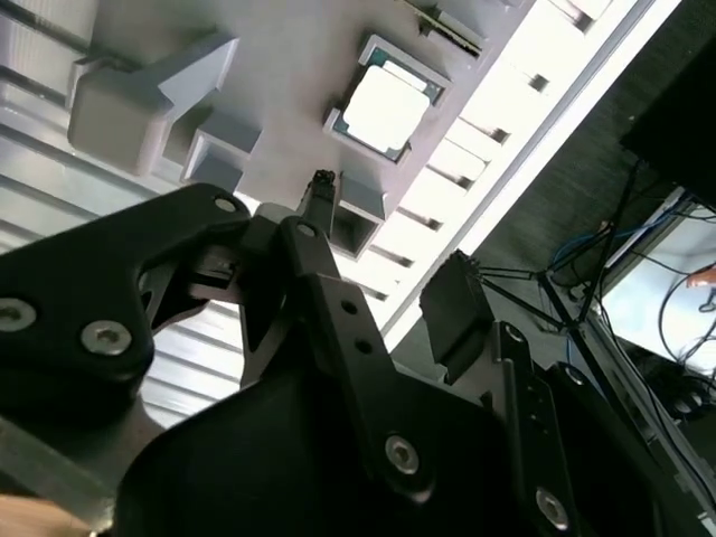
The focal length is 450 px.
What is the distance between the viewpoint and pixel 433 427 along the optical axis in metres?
0.071

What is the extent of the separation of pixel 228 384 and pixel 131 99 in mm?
346

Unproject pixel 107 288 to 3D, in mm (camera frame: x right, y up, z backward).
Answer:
(-40, -3, -71)

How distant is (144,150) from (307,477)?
137 millimetres

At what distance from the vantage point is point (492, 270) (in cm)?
124.0

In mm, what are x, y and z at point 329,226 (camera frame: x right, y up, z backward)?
(-7, 11, -125)

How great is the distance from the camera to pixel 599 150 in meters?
1.171

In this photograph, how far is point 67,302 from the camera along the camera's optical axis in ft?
0.213

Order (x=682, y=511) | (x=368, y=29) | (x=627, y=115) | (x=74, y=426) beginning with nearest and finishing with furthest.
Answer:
(x=74, y=426), (x=682, y=511), (x=368, y=29), (x=627, y=115)

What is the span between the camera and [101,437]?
6.1 cm

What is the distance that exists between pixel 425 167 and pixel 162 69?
0.188 m

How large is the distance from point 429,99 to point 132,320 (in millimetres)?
244

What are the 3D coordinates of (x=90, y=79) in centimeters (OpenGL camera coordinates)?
(-8.8, 6.1, -14.4)

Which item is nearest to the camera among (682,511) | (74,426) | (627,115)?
(74,426)

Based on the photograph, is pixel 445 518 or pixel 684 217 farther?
pixel 684 217

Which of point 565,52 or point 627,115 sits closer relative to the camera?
point 565,52

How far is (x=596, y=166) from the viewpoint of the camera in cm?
119.7

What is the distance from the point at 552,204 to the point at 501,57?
109.8 cm

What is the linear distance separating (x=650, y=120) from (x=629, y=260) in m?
0.368

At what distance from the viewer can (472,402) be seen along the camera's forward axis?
90mm

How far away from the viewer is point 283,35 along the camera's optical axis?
261 mm

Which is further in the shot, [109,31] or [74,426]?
[109,31]

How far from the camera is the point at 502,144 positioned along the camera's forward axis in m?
0.307
